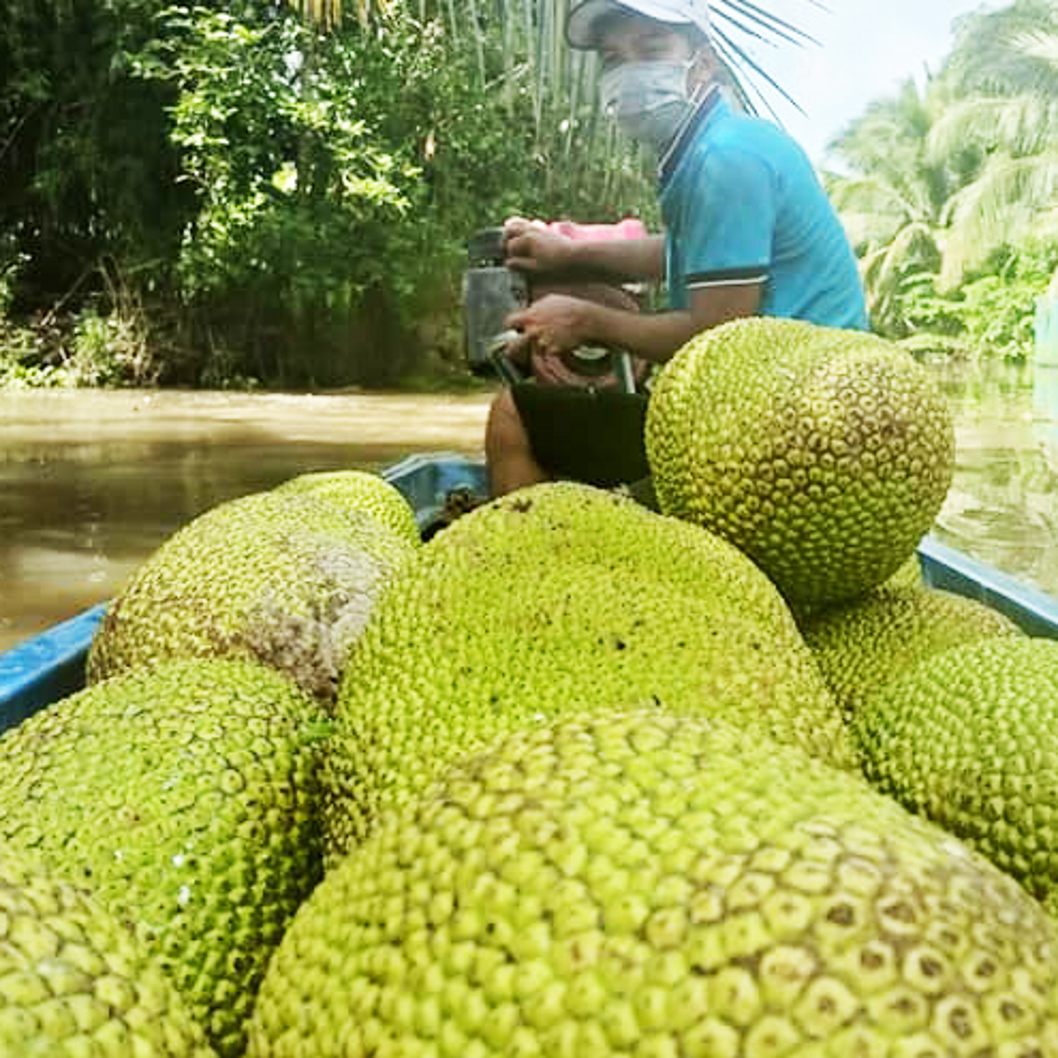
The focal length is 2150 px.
Determine whether the teal polo shirt seen at (755, 221) is narrower than 0.81 metres.
[a] No [b] Yes

[b] Yes

The white baseball cap seen at (642, 1) — depth?
[a] 1.89 metres [b] 3.80 metres

[b] 3.80 metres

